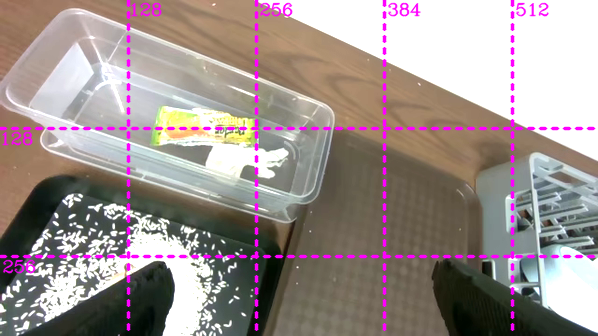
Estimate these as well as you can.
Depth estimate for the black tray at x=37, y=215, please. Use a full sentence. The camera sees the black tray at x=37, y=215 at a depth of 32.9 centimetres.
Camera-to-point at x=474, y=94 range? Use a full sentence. The point at x=474, y=94 lies at roughly 60.5 centimetres from the camera.
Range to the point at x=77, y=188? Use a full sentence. From the viewpoint of this photo, the point at x=77, y=188 is 35.2 centimetres away.
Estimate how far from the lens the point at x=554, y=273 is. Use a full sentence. The distance between the lens and the point at x=554, y=273 is 40.1 centimetres.
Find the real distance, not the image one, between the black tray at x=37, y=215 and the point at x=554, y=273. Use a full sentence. Taking depth into account, the black tray at x=37, y=215 and the point at x=554, y=273 are 63.8 centimetres apart.
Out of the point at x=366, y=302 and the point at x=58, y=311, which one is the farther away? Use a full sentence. Comparing the point at x=366, y=302 with the point at x=58, y=311, the object at greater depth is the point at x=366, y=302.
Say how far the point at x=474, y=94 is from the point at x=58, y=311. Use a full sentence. In the real scene, the point at x=474, y=94 and the point at x=58, y=311 are separated by 69.6 centimetres, point to point.
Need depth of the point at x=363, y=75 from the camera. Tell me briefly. The point at x=363, y=75 is at a depth of 55.8 centimetres.
